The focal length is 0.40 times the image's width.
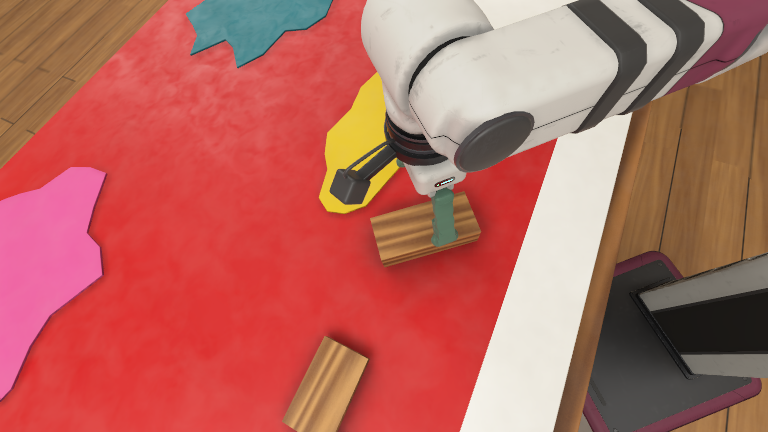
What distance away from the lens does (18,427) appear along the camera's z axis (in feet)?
1.34

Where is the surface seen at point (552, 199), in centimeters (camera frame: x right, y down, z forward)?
(23.3, -2.3, 44.8)

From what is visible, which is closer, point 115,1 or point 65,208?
point 65,208

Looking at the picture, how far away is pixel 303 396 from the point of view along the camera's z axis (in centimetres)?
37.2

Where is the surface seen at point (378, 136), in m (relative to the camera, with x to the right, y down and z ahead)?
(-0.009, -0.127, 0.519)

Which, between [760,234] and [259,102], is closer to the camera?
[259,102]

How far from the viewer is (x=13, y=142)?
174.4 centimetres

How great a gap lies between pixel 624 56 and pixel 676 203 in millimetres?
1434

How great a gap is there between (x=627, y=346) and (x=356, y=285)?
31.89 inches

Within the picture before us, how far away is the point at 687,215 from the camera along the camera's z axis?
1.18m

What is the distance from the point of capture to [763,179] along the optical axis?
1201 mm

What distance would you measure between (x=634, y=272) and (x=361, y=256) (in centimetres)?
86.2

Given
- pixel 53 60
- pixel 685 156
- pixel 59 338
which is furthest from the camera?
pixel 53 60

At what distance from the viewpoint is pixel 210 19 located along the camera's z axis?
27.19 inches

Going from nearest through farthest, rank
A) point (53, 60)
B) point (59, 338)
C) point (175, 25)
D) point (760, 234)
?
1. point (59, 338)
2. point (175, 25)
3. point (760, 234)
4. point (53, 60)

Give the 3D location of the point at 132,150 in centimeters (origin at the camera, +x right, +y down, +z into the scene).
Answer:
(-44.5, -11.6, 57.3)

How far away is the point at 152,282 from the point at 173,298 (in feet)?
0.15

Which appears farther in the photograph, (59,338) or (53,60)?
(53,60)

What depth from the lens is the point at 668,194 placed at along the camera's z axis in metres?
1.22

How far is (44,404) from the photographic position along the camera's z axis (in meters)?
0.42

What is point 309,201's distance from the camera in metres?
0.49

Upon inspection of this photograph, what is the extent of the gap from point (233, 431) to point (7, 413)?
0.31 meters

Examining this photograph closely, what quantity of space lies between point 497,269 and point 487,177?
0.447ft
